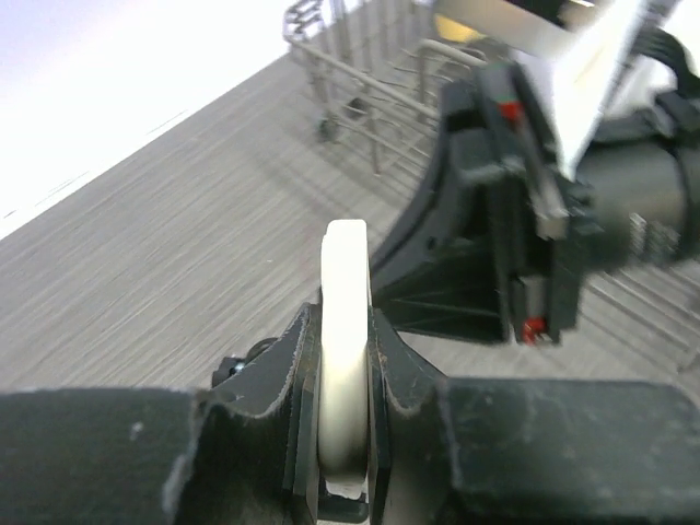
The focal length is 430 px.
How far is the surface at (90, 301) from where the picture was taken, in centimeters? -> That's 44.3 centimeters.
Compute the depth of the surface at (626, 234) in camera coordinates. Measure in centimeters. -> Roughly 13.6 centimeters from the viewpoint.
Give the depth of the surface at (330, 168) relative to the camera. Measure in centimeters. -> 49.6 centimeters.
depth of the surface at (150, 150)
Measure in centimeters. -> About 54.8 centimeters from the camera.
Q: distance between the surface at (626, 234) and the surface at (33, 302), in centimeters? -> Somewhere around 53.0 centimeters.
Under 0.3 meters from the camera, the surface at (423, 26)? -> No.
